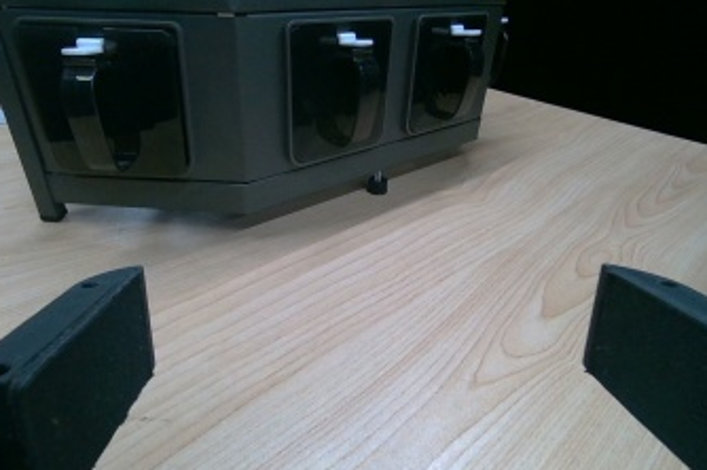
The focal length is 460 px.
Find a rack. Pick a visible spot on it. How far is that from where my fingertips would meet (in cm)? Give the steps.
Where the fingertips would meet: pixel (356, 285), depth: about 11.4 cm
Rack: pixel (240, 96), depth: about 24.7 cm
Forward = object depth - fingertip depth = 24.7 - 11.4 = 13.3 cm
Right of the fingertips: about -5.1 cm
Down from the fingertips: about -9.3 cm
Distance = sqrt(forward^2 + right^2 + down^2) = sqrt(13.3^2 + (-5.1)^2 + (-9.3)^2) = 17.0 cm
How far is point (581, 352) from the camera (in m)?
0.229
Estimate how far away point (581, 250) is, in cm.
31.6
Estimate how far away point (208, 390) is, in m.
0.195
